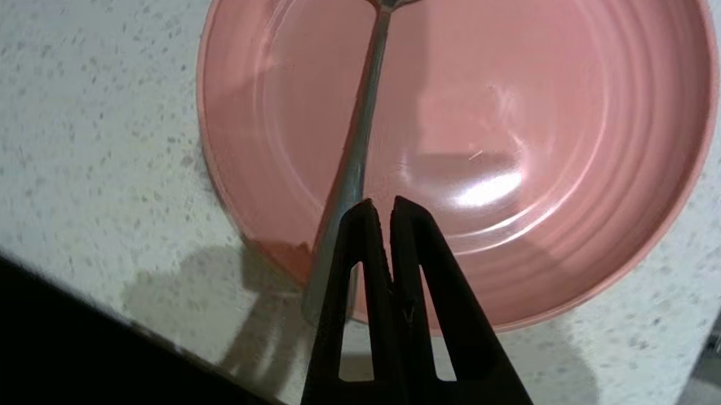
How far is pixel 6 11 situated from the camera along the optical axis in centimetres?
23.6

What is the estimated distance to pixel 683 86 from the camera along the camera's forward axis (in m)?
0.20

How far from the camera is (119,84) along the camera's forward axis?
0.775ft

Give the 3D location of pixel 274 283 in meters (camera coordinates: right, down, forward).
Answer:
(-0.038, 0.035, 0.226)

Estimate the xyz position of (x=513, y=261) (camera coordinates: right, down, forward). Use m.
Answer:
(0.059, 0.024, 0.209)

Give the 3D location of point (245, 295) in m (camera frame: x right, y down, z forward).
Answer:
(-0.051, 0.040, 0.225)

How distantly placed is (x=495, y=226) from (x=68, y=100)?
0.19 meters

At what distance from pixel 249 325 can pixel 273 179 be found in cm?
6.4

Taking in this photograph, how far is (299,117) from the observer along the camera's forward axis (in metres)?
0.22

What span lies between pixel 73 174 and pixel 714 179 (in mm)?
272

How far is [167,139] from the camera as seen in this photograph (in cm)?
23.3

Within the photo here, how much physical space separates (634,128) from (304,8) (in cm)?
13.8

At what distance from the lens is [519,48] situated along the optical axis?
0.22m

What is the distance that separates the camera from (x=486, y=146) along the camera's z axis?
0.722 ft

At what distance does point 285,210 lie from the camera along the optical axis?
8.33 inches

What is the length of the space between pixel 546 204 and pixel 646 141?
43 mm

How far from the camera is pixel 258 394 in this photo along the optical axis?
221 millimetres
